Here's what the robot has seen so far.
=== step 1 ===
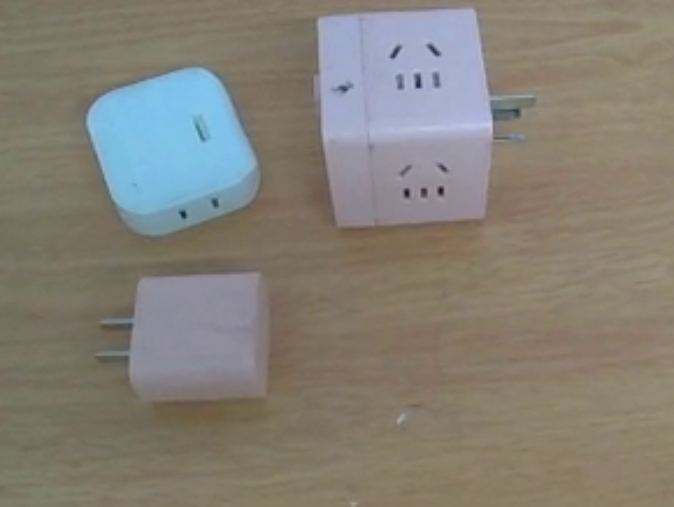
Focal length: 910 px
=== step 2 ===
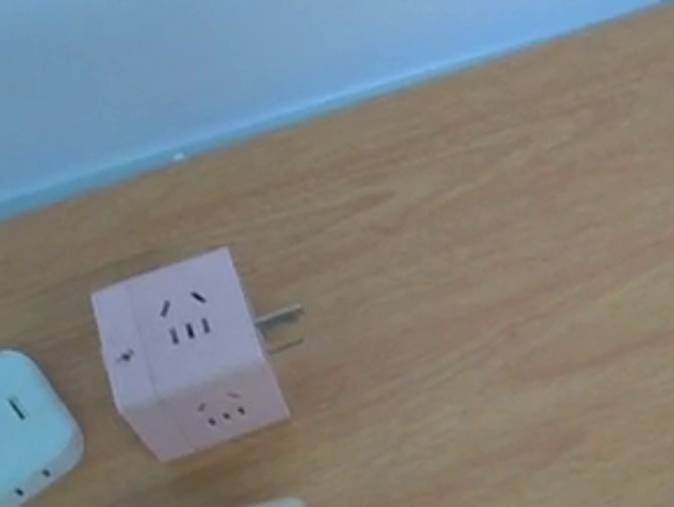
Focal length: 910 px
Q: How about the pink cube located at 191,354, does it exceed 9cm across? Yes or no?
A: No.
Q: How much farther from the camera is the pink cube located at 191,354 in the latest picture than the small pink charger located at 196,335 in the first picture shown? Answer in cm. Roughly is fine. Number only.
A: 5
